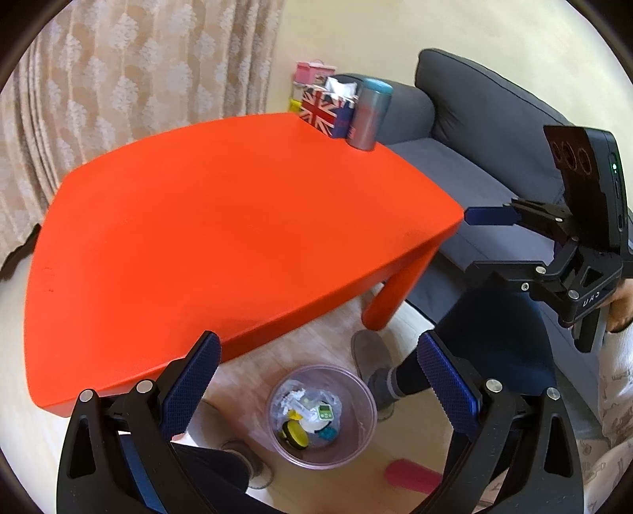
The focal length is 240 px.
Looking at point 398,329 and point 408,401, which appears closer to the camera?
point 408,401

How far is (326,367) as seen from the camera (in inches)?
17.60

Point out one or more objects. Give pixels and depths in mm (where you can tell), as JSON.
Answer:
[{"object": "grey tumbler", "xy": [370, 115], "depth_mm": 418}, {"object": "grey sofa", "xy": [475, 119], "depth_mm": 680}, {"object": "clear round trash bin", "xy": [321, 416]}, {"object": "Union Jack tissue box", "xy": [326, 113], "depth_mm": 466}, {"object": "red table", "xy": [222, 222], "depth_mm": 271}]

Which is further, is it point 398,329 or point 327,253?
point 398,329

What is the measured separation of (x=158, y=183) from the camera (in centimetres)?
29.9

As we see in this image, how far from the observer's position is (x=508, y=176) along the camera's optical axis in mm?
714

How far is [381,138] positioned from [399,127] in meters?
0.120

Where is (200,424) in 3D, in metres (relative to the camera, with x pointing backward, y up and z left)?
(-0.440, -0.374, 0.283)

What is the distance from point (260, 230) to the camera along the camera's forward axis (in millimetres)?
273

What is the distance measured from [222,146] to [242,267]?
0.992ft

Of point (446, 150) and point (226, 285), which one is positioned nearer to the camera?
point (226, 285)

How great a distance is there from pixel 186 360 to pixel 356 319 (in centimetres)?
72.4

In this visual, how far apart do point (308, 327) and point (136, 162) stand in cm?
63.2

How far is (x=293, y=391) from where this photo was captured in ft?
1.764

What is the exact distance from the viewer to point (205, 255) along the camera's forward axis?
0.237m

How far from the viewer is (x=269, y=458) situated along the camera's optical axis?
1.504 ft

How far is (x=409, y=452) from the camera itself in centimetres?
51.0

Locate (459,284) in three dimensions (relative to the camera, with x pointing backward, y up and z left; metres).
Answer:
(-0.647, -0.049, -0.424)
